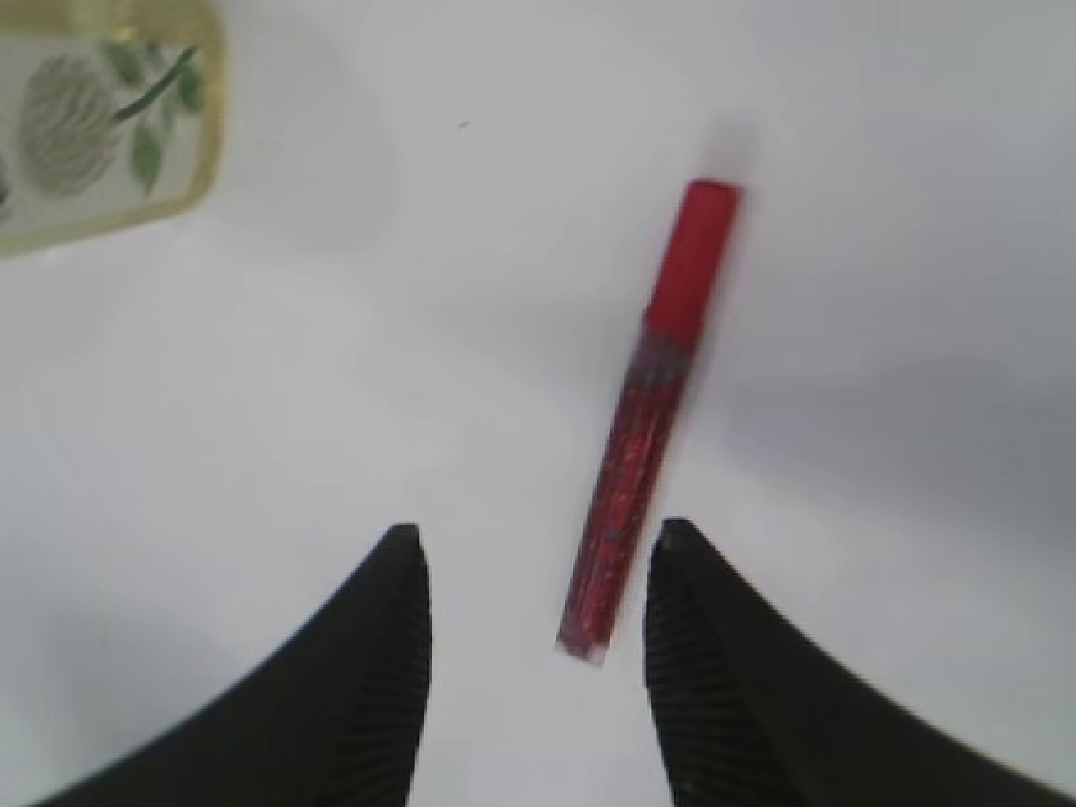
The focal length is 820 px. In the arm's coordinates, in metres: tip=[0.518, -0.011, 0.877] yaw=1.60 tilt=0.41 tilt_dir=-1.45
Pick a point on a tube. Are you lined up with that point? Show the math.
Tube: at (648, 422)
Where the gripper would land: (659, 350)
Error right in the picture: about -0.001 m
Error up in the picture: about -0.019 m
Picture right, in the arm's axes = (cos(yaw), sin(yaw)) = (cos(1.60), sin(1.60)) = (-0.029, 1.000)
Picture up, in the arm's axes = (-sin(yaw), cos(yaw)) = (-1.000, -0.029)
Move = error right * picture right + error up * picture up = -0.001 * (-0.029, 1.000) + (-0.019) * (-1.000, -0.029) = (0.019, 0.000) m
New position = tip + move = (0.518, -0.011) + (0.019, 0.000) = (0.537, -0.011) m
Length of the move = sqrt(0.019^2 + 0.000^2) = 0.019 m
Lined up (within 0.02 m)? 0.019 < 0.02, so yes
